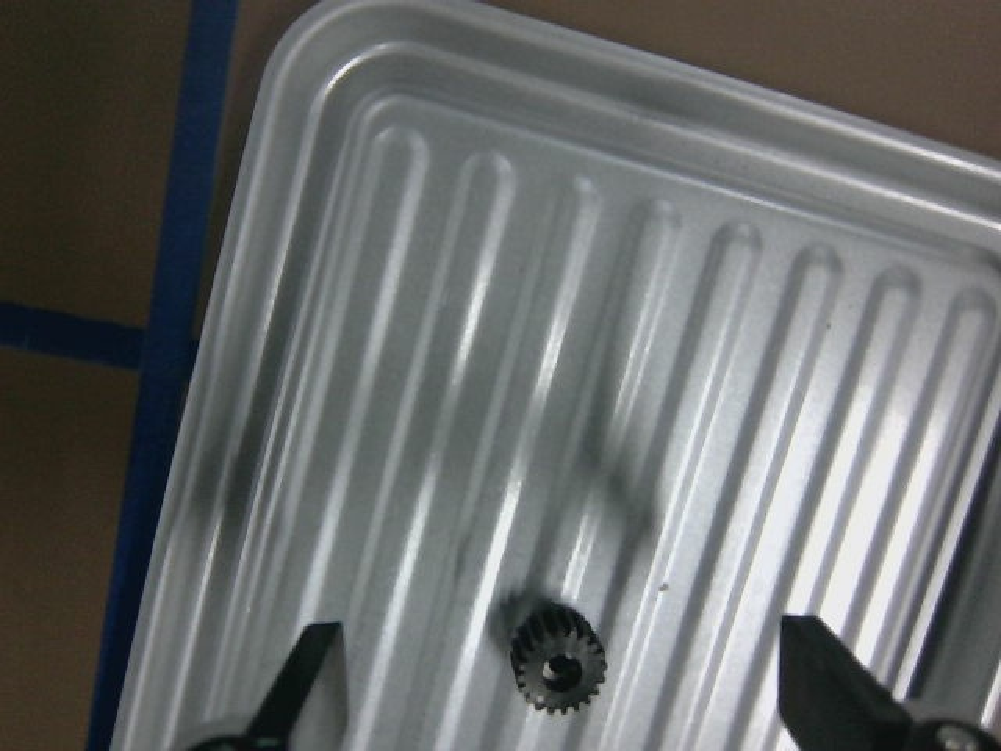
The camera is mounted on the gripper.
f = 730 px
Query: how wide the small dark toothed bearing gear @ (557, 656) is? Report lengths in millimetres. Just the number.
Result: 21
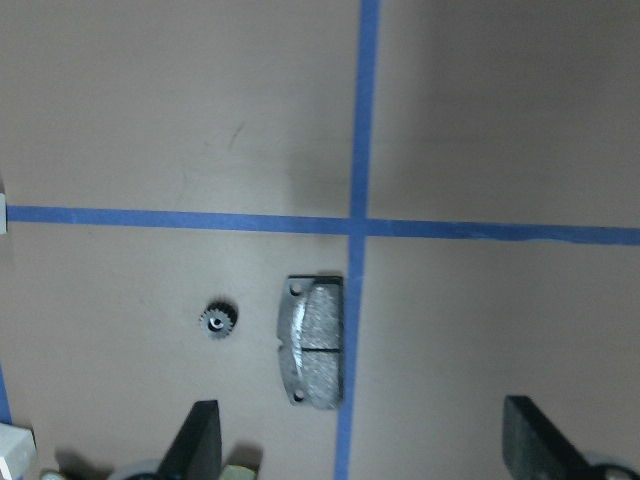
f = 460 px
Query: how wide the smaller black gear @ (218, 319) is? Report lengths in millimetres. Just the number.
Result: 20
